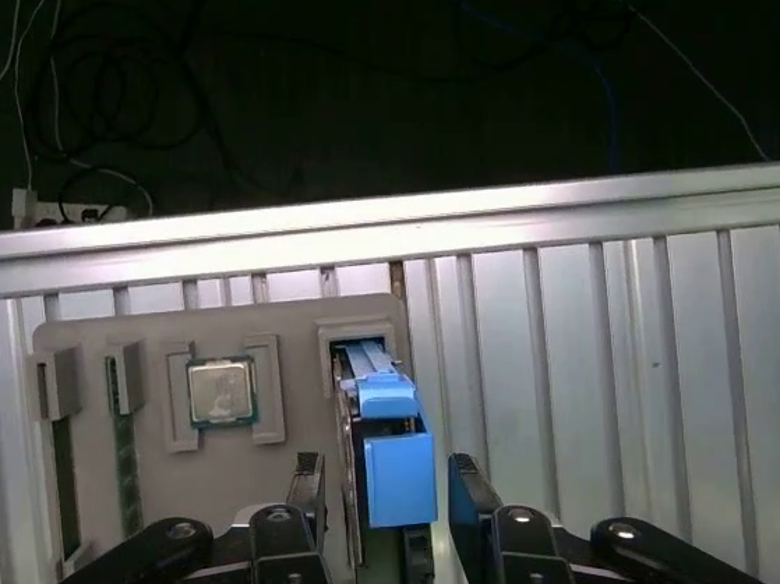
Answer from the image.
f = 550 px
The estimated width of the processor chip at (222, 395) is 3.4 centimeters.
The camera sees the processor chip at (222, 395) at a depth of 29.6 centimeters.
